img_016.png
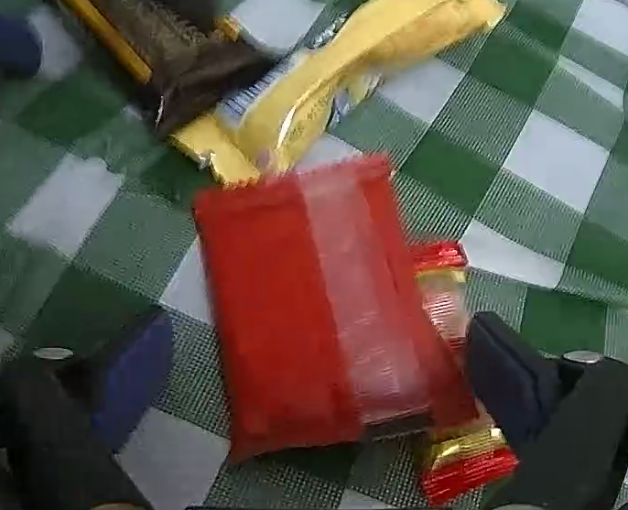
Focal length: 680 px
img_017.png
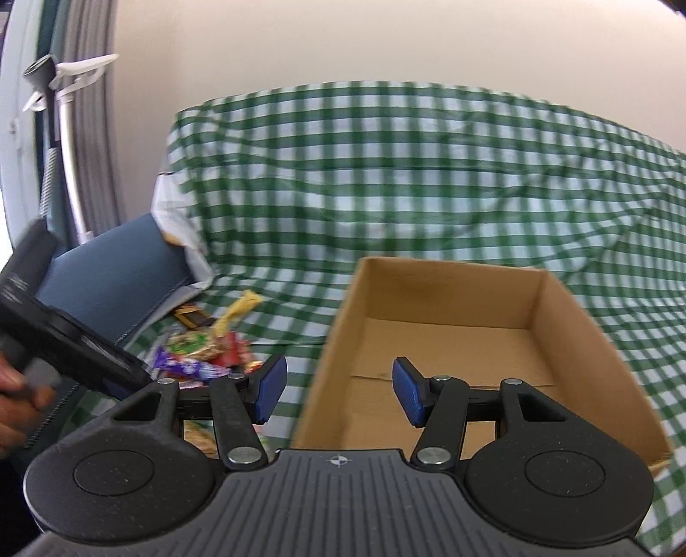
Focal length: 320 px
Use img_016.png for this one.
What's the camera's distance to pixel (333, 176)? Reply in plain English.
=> Looks like 16.7 cm.
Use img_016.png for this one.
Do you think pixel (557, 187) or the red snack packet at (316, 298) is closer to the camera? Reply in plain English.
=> That's the red snack packet at (316, 298).
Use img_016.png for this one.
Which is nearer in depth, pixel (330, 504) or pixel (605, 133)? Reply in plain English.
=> Pixel (330, 504).
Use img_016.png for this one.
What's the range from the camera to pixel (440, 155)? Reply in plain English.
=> Roughly 21.0 cm from the viewpoint.
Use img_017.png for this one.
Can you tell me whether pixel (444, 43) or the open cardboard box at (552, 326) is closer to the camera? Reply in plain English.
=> I'd say the open cardboard box at (552, 326).
